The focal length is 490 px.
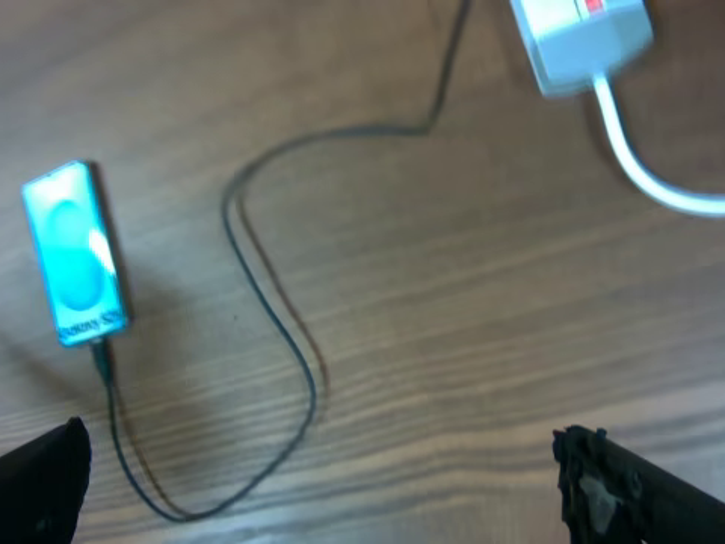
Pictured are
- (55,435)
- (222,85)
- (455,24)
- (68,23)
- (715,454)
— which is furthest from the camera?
(68,23)

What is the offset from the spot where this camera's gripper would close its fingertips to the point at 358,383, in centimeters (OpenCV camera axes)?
(0.4, 4.4, 25.4)

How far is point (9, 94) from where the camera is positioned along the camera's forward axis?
415 millimetres

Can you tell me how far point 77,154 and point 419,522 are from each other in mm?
396

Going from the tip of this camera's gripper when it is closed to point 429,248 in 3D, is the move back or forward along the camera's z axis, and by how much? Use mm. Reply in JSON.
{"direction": "forward", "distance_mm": 247}

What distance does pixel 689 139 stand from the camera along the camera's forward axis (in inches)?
12.40

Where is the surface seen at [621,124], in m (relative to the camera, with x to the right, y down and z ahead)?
(0.164, -0.094, 0.322)

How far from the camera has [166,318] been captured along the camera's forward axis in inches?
14.88

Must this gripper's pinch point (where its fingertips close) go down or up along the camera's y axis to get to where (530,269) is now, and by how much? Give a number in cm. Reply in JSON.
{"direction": "up", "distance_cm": 3.6}

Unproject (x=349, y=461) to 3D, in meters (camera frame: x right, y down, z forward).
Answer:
(-0.010, 0.135, 0.348)

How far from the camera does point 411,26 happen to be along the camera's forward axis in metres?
0.349

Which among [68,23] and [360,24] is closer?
[360,24]

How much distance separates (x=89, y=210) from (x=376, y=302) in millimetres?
247

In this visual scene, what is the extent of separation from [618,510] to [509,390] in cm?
25.8

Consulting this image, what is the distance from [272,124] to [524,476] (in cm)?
30.3

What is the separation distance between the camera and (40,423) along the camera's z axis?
398 millimetres

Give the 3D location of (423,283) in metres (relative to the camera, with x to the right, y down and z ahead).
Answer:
(0.041, 0.008, 0.342)

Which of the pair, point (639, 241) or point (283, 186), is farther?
point (283, 186)

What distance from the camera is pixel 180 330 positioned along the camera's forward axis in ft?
1.231

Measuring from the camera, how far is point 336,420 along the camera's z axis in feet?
1.151

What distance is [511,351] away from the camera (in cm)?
33.0

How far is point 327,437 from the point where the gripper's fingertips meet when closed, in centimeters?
27.1

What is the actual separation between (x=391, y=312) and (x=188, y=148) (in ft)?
0.673

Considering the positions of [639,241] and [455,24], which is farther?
[455,24]

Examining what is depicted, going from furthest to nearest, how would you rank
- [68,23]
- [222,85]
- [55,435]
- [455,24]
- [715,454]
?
1. [68,23]
2. [222,85]
3. [455,24]
4. [715,454]
5. [55,435]

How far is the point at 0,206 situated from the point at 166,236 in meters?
0.174

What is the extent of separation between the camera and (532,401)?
0.327 metres
